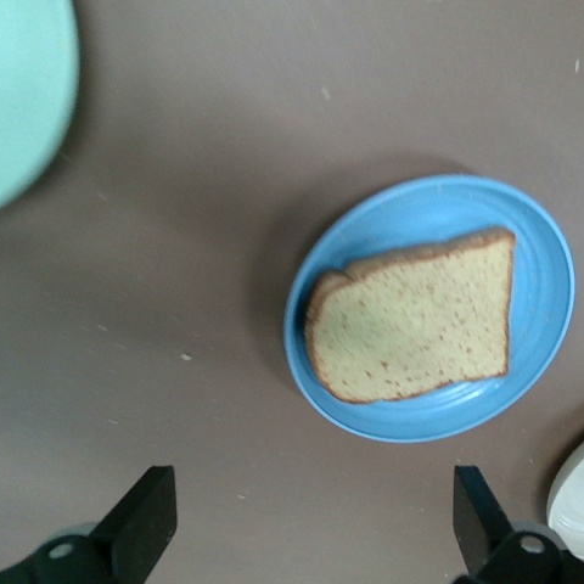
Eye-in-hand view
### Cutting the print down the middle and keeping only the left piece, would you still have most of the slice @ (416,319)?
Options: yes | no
no

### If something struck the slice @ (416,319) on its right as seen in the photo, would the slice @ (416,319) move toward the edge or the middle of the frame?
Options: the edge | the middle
the middle

